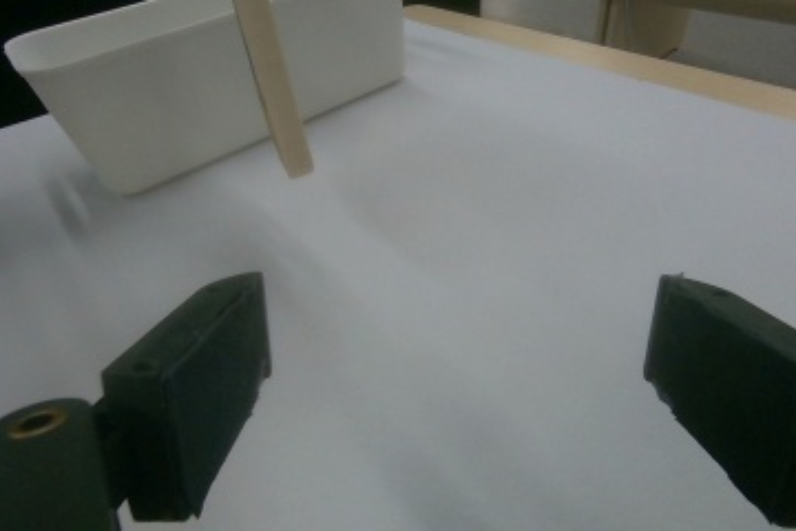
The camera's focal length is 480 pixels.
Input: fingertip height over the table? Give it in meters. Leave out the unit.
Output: 0.099
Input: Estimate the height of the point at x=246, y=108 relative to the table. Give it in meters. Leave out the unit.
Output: 0.032
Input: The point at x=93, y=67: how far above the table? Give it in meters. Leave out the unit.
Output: 0.087
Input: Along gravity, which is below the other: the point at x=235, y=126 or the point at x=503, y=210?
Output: point at x=503, y=210
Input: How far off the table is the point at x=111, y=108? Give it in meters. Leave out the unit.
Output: 0.063
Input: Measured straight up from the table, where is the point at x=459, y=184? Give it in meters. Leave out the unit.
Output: 0.000
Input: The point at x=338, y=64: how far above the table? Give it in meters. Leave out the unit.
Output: 0.038
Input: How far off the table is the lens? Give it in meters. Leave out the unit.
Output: 0.182
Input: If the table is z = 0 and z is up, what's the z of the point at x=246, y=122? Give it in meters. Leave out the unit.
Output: 0.021
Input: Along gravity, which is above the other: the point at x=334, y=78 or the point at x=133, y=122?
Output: point at x=133, y=122
